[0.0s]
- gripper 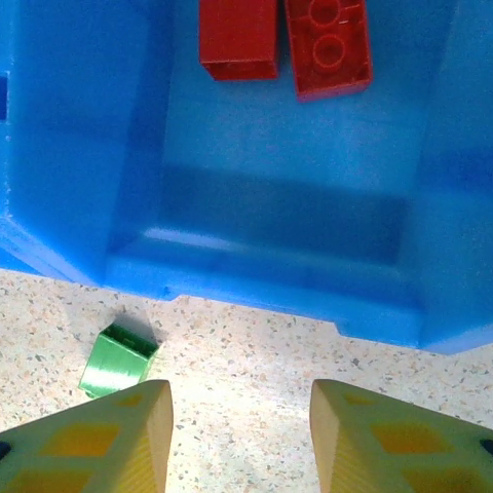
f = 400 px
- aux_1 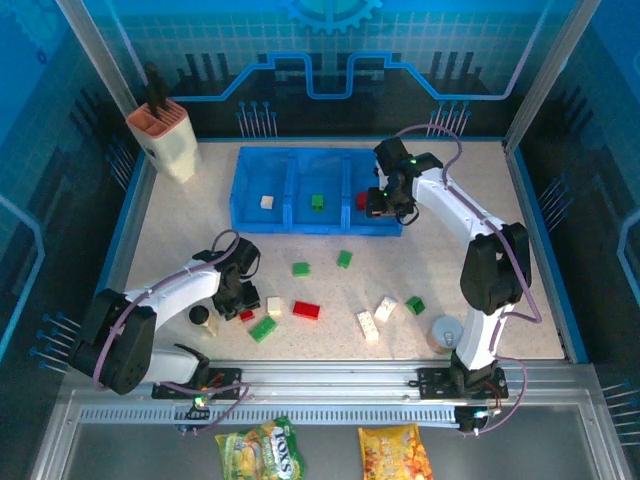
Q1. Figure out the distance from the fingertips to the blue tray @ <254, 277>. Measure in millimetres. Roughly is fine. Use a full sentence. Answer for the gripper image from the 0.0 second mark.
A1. The distance from the fingertips to the blue tray @ <254, 277> is 73 mm.

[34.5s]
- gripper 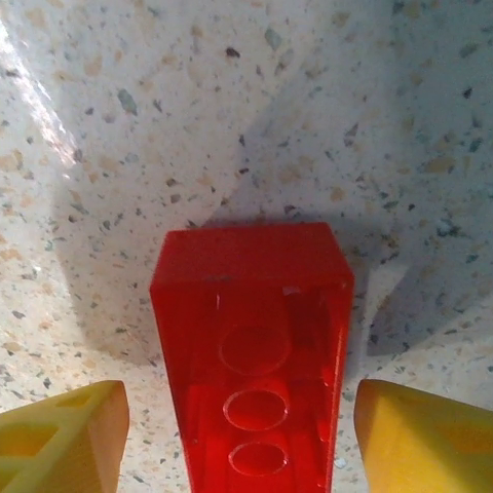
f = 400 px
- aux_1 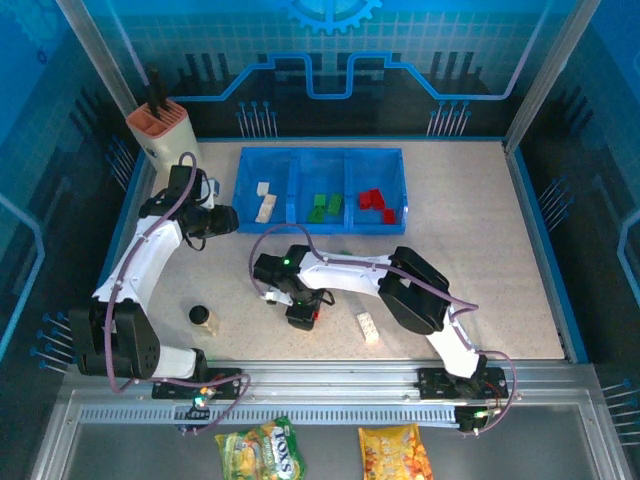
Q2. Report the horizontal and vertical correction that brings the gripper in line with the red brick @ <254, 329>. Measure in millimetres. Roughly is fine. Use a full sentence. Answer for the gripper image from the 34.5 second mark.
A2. Centering the claw on the red brick @ <254, 329> means moving it 2 mm right and 29 mm up.

